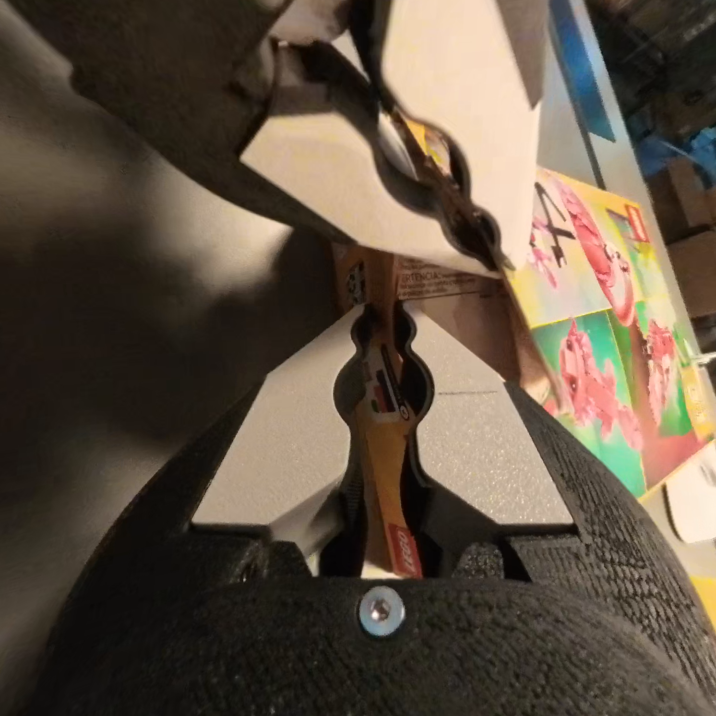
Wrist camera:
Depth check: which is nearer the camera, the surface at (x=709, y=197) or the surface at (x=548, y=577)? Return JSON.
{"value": "surface at (x=548, y=577)"}

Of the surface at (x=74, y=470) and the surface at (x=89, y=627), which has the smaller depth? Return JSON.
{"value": "surface at (x=89, y=627)"}

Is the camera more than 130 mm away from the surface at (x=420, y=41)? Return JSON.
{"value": false}

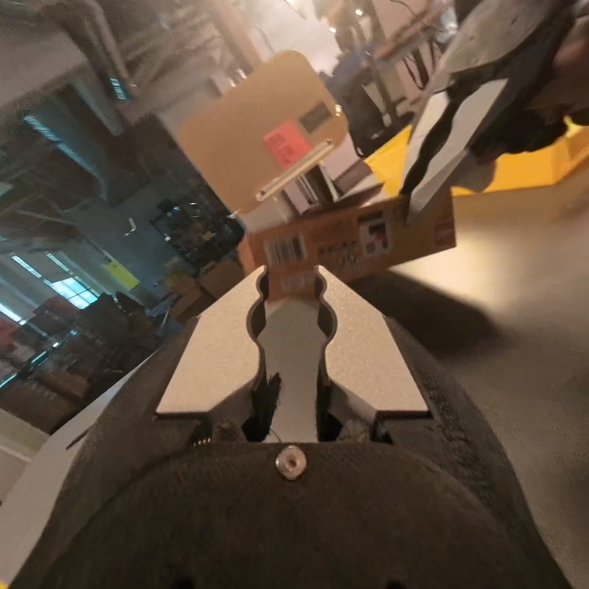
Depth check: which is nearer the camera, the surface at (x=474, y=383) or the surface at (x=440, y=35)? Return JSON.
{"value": "surface at (x=474, y=383)"}

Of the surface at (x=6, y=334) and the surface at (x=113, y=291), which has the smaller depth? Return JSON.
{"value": "surface at (x=6, y=334)"}

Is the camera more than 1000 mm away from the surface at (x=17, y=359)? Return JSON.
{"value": true}

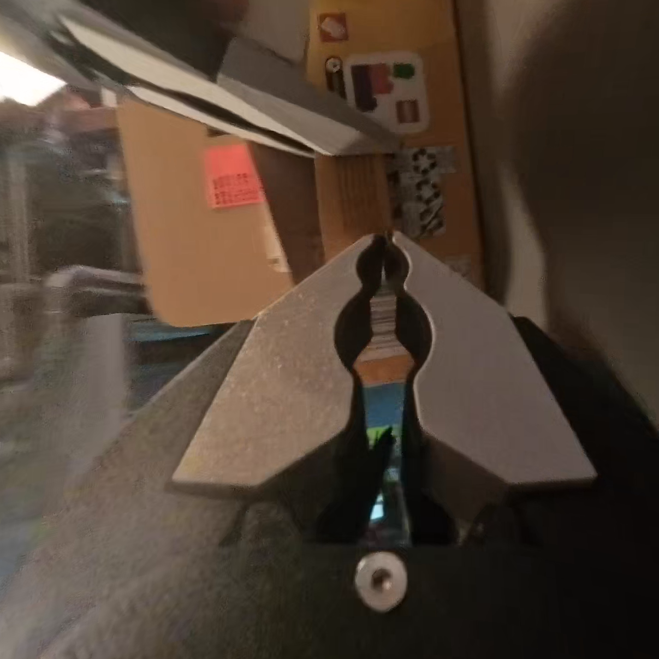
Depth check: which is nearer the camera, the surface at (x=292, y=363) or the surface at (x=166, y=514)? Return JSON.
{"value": "surface at (x=166, y=514)"}

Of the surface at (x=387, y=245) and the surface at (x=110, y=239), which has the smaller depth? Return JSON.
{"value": "surface at (x=387, y=245)"}

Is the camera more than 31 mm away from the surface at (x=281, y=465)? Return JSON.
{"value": true}

